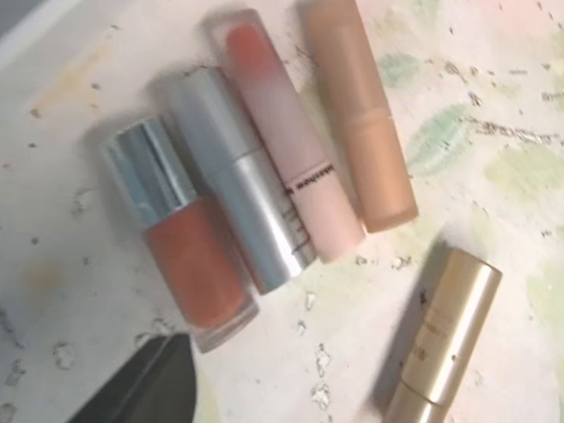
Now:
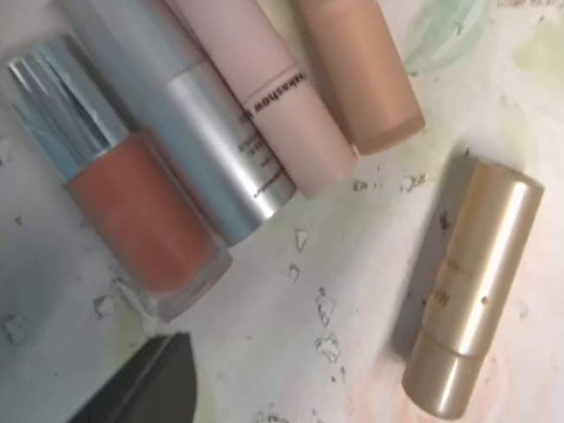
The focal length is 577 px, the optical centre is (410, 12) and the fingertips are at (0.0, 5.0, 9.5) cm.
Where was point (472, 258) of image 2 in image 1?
[447, 322]
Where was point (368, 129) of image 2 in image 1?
[377, 213]
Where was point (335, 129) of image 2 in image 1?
[351, 211]
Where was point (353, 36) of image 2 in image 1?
[373, 142]
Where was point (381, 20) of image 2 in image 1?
[394, 133]
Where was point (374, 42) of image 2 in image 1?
[388, 148]
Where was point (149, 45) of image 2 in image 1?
[226, 131]
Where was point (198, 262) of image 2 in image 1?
[234, 306]
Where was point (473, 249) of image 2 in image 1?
[448, 314]
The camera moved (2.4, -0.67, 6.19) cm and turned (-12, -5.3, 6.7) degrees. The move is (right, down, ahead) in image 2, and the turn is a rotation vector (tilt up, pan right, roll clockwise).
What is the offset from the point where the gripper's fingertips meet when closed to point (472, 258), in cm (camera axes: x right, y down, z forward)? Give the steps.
Same point in image 1: (447, 322)
Lens distortion: small, but non-square pixels can throw off triangulation
Depth ≈ 15.4 cm
Right of the camera ≈ 1.7 cm
Down from the camera ≈ 6.1 cm
From the fingertips = (right, down, depth) - fingertips = (1.7, 6.1, 15.4) - (0.0, 5.0, 9.5) = (1.7, 1.1, 5.9) cm
Between the fingers? no
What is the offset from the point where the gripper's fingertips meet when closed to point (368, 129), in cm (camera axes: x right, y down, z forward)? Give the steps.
Same point in image 1: (377, 213)
Lens distortion: small
Without the rotation = (377, 213) rotated by (12, 5.3, -6.7) degrees = (446, 84)
Shift in x = 446 - 368 = 78 px
Pixels from centre = 446 - 410 = 36 px
Depth = (focal length × move right - pixels from centre × move ahead) / shift = (577 × 2.4 - 36 × 6.19) / 78 = (1384.8 - 222.84) / 78 = 1161.96 / 78 = 14.9 cm
Right of the camera ≈ -1.1 cm
Down from the camera ≈ 2.8 cm
From the fingertips = (right, down, depth) - fingertips = (-1.1, 2.8, 14.9) - (0.0, 5.0, 9.5) = (-1.1, -2.2, 5.4) cm
Between the fingers? no
